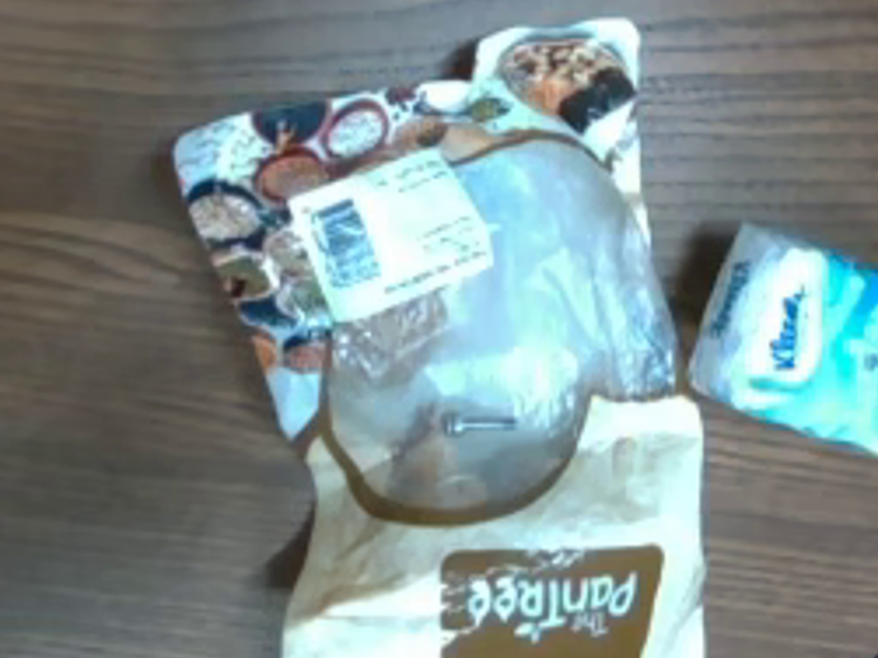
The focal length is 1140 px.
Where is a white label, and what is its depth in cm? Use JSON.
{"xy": [393, 229], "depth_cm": 31.7}
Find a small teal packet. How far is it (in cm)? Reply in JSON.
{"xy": [820, 337], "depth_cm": 33.3}
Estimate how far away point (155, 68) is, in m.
0.360
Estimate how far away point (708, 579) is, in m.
0.379
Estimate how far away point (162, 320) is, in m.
0.365
